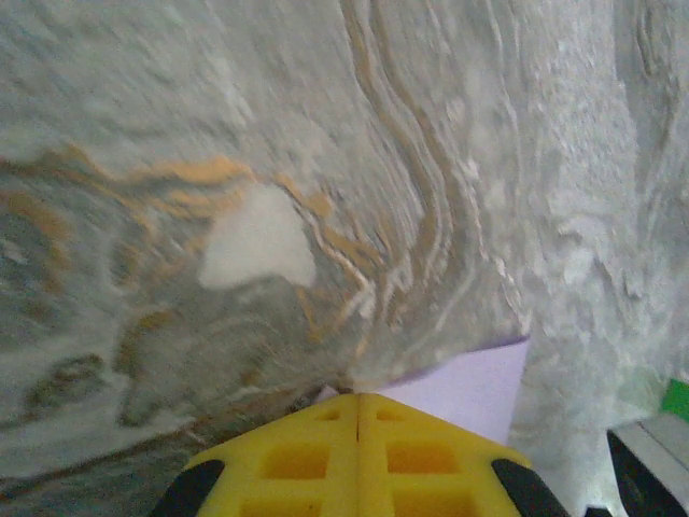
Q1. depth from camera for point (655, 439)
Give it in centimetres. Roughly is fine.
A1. The camera is 14 cm from point (655, 439).

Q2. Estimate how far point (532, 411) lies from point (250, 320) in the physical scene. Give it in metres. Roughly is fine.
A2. Best guess: 0.13 m.

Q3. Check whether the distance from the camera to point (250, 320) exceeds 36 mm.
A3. yes

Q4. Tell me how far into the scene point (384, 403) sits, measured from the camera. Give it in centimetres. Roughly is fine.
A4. About 8 cm.

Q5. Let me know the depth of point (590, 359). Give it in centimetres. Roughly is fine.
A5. Depth: 19 cm.

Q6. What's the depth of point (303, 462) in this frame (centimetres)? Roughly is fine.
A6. It's 7 cm away.

